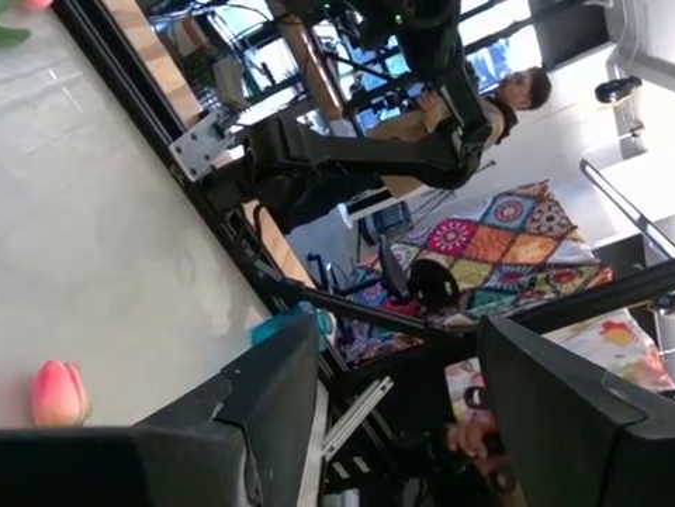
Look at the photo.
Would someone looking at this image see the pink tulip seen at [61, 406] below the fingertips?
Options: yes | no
yes
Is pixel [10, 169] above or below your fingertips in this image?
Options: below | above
above
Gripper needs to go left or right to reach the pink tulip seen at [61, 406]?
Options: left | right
left
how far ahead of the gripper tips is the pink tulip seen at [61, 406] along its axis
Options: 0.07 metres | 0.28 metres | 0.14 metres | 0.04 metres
0.14 metres
